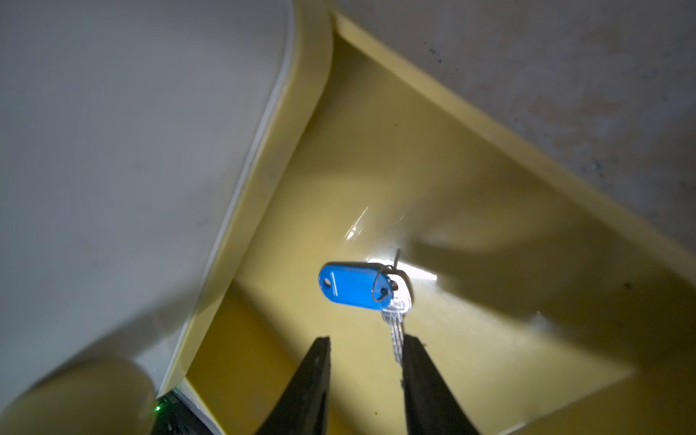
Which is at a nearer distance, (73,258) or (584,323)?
(73,258)

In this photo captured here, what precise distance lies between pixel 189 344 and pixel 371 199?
0.333ft

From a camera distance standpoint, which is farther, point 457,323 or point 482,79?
point 457,323

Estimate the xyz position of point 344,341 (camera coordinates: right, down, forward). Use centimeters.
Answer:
(-0.9, 7.9, 16.0)

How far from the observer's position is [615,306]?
0.289 ft

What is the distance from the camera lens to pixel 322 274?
0.15 metres

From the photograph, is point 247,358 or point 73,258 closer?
point 73,258

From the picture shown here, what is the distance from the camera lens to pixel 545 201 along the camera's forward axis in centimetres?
9.3

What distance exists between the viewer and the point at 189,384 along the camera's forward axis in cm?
14.4

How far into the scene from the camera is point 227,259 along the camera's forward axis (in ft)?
0.26

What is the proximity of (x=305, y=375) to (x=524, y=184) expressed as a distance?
0.10 m

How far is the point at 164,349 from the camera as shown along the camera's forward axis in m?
0.09

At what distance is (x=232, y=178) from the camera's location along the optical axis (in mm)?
55

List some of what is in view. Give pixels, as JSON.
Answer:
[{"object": "blade", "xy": [396, 339]}]

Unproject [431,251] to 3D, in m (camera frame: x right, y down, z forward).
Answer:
(0.035, 0.018, 0.119)

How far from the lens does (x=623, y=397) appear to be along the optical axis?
0.09 m

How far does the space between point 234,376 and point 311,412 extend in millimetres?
123

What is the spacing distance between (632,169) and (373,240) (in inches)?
3.99
